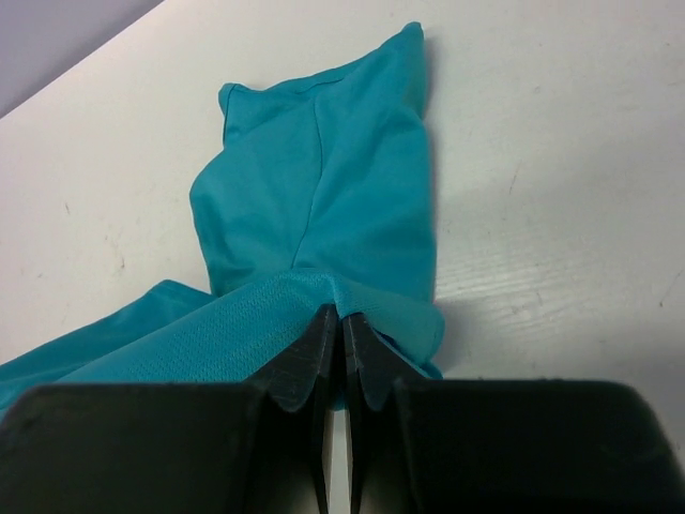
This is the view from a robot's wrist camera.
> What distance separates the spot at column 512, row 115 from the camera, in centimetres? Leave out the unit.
26.5
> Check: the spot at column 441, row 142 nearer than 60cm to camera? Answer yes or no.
yes
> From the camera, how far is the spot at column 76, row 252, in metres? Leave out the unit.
0.467
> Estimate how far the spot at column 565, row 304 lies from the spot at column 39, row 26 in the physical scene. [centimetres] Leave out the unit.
59.9
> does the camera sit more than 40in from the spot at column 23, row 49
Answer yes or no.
no
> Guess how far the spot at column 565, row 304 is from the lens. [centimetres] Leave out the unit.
23.5
